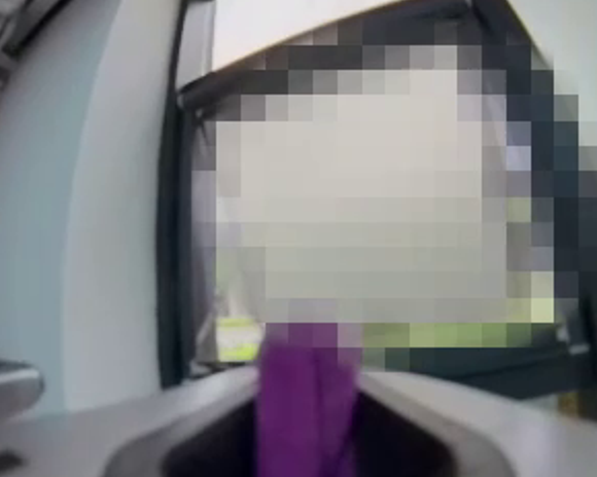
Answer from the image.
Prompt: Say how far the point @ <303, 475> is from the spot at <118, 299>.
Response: ~66cm

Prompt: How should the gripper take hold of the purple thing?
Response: Gently, from both sides.

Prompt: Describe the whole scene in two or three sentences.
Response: A dark frame surrounds an opening, with pale surfaces to the left and along the bottom. Most of the opening is covered by large pale pixelated blocks, with bits of green showing near its lower edge. An upright purple object stands at the bottom of the view, in front of blurry dark and pale shapes.

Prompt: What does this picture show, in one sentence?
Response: A blurry close view of a dark-framed opening between pale surfaces, with a purple object at the bottom and much of the middle hidden by pixelation.

